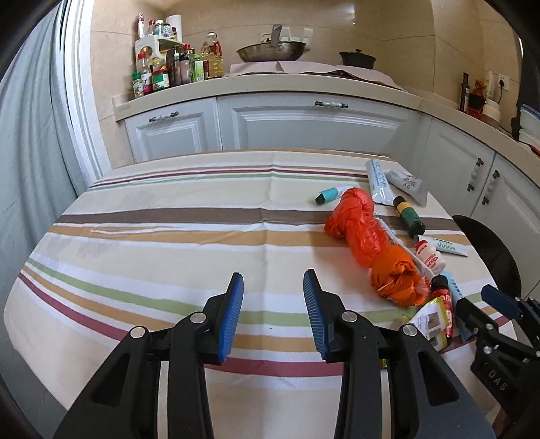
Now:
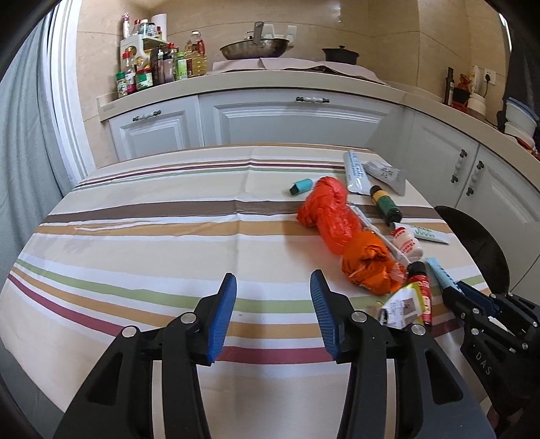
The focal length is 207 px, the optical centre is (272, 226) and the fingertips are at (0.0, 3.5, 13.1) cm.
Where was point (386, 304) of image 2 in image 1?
[413, 319]
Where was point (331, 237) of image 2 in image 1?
[361, 251]
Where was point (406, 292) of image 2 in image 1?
[431, 307]
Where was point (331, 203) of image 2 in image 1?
[360, 216]
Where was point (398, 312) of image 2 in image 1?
[423, 327]
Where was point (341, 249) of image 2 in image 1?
[369, 262]
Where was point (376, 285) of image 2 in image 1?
[404, 299]
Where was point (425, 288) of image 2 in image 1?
[448, 302]
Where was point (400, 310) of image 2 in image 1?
[426, 324]
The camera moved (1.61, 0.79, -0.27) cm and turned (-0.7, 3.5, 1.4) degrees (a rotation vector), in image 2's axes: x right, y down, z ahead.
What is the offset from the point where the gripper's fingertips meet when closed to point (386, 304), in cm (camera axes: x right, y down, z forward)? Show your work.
Same point in image 1: (413, 319)
Lens distortion: too large to triangulate
Depth by eye ≈ 11.8 cm
Right of the camera ≈ 7.7 cm
Down from the camera ≈ 5.3 cm
From the fingertips = (right, down, depth) − fingertips = (7.7, 5.3, 11.8) − (0.0, 3.5, 13.1) = (7.7, 1.8, -1.3) cm
Between the fingers? no
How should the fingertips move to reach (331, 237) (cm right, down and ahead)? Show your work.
Same point in image 1: (361, 251)
Lens distortion: too large to triangulate
Depth by eye ≈ 17.5 cm
Right of the camera = (x − centre x) × depth / focal length = (331 − 272) × 17.5 / 207 = 5.0 cm
Down from the camera = (y − centre y) × depth / focal length = (237 − 226) × 17.5 / 207 = 0.9 cm
From the fingertips = (right, down, depth) − fingertips = (5.0, 0.9, 17.5) − (0.0, 3.5, 13.1) = (5.0, -2.6, 4.4) cm
Between the fingers? no
